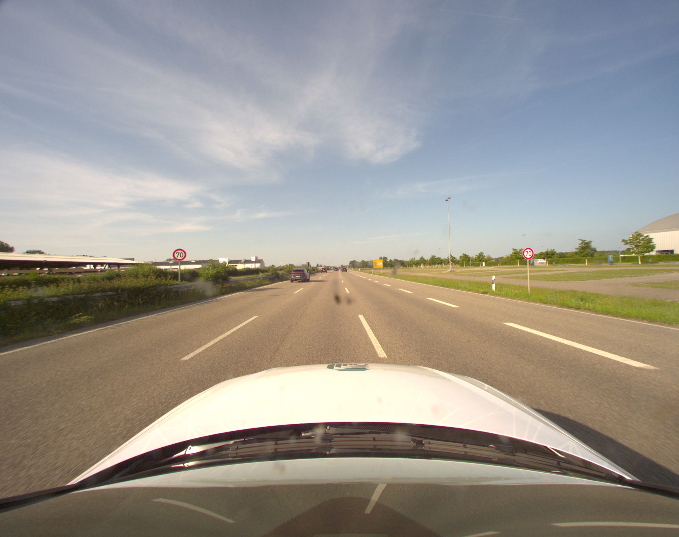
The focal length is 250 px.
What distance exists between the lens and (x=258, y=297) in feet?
45.7

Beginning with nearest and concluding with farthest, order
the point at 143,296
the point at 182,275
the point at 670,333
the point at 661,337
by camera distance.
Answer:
the point at 661,337 → the point at 670,333 → the point at 143,296 → the point at 182,275

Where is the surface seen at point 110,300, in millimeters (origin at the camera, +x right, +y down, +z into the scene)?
(-7932, 1117, 8623)

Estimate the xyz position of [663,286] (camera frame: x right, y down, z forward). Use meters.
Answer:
(25.12, 1.52, 20.01)

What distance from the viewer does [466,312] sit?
852cm

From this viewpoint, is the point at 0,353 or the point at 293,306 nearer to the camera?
the point at 0,353

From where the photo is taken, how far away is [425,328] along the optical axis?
20.7ft

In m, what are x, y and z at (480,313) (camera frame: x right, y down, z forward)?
(4.39, 1.49, 8.21)

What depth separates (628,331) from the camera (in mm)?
5974

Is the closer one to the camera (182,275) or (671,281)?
(671,281)

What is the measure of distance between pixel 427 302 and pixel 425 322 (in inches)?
174

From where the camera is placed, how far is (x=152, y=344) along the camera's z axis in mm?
5301

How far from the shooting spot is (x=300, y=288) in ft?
64.8

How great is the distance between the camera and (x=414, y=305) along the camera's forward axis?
33.7 ft

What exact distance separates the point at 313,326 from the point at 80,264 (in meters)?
90.9

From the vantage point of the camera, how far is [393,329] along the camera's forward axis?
627 centimetres

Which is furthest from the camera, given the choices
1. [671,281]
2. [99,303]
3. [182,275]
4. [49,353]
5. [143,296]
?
[182,275]

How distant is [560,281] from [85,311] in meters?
37.7

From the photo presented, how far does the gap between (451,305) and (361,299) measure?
13.9 feet

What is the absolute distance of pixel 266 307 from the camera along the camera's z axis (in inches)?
408

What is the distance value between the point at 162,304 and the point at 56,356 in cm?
615

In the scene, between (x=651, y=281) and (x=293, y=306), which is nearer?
(x=293, y=306)

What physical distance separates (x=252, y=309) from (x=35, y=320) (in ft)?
18.0
